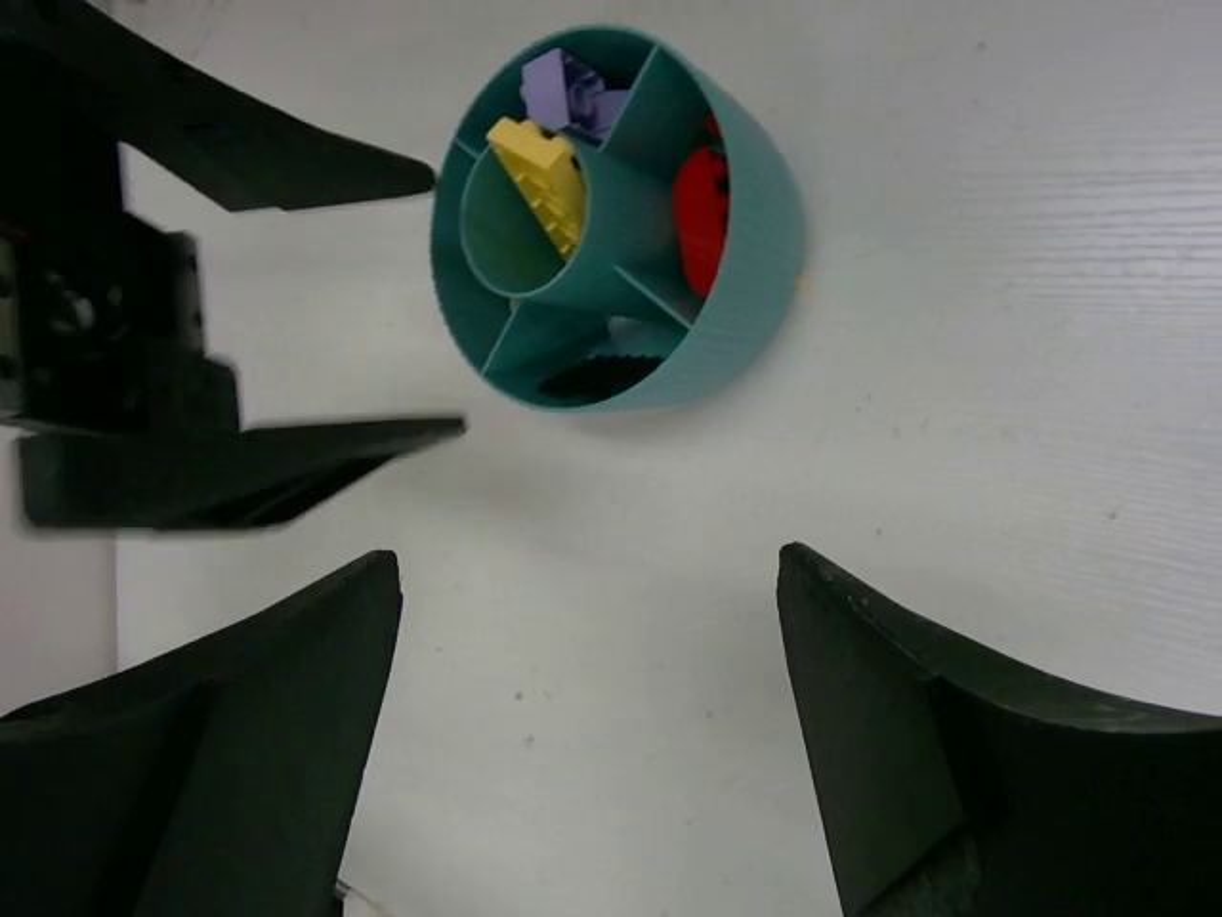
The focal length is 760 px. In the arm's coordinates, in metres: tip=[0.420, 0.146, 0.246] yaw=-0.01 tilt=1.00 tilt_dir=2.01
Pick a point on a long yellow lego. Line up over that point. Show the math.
Long yellow lego: at (537, 161)
Going straight down, the gripper lands at: (882, 499)
Offset right in the image ≈ -0.076 m
Offset up in the image ≈ 0.120 m
Image right, in the arm's axes = (cos(yaw), sin(yaw)) = (cos(-0.01), sin(-0.01)) = (1.000, -0.010)
Image up, in the arm's axes = (-sin(yaw), cos(yaw)) = (0.010, 1.000)
Move = offset right · image right + offset up · image up = -0.076 · (1.000, -0.010) + 0.120 · (0.010, 1.000) = (-0.075, 0.121) m
New position = tip + move = (0.420, 0.146) + (-0.075, 0.121) = (0.345, 0.267) m
Length of the move = √((-0.075)² + 0.121²) = 0.142 m
Lined up already (within 0.02 m)? 0.142 ≥ 0.02, so no
